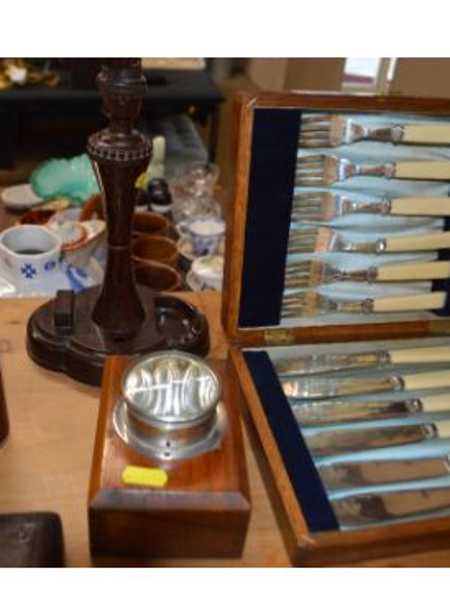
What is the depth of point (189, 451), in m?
0.613
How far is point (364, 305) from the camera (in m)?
0.936
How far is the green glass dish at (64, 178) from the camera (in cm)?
169.5
